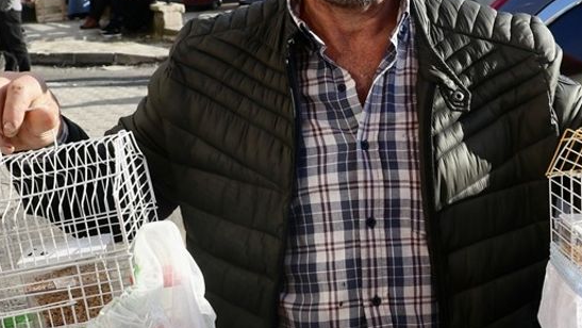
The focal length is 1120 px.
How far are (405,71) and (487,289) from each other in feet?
1.42

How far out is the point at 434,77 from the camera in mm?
2022

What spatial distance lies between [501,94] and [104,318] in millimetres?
831

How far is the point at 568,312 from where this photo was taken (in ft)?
5.69

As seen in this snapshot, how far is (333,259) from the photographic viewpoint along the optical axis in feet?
6.75

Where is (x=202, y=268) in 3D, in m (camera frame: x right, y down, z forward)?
(-0.17, 0.20, 2.21)

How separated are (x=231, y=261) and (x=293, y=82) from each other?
1.17 ft

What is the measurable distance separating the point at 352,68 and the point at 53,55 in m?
16.9

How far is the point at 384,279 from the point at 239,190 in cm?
32

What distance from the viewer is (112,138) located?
2129 mm

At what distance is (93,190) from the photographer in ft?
7.29

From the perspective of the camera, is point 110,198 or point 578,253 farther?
point 110,198

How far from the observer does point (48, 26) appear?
75.6 ft

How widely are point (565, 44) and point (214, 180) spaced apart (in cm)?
146

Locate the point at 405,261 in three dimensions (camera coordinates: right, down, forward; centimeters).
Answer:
(21, 18, 204)

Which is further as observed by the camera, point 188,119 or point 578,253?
point 188,119

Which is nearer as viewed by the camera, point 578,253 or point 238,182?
point 578,253

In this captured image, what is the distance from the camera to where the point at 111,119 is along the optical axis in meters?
12.7

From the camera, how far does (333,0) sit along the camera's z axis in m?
2.00

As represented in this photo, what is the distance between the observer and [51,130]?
2.06 meters

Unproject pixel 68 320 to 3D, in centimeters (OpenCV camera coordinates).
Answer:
(-38, 27, 200)
